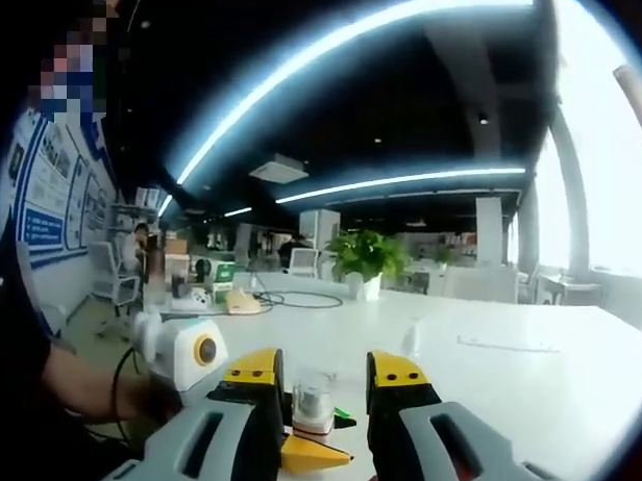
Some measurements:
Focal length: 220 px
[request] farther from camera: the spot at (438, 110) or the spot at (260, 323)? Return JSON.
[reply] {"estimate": "spot at (438, 110)"}
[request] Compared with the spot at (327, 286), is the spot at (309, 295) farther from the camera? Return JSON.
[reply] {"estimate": false}
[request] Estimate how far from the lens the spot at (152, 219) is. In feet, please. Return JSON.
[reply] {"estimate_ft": 13}
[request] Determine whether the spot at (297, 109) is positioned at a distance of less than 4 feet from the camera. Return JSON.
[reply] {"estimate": false}
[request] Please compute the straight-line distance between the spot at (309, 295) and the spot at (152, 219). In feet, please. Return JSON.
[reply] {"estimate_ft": 17}
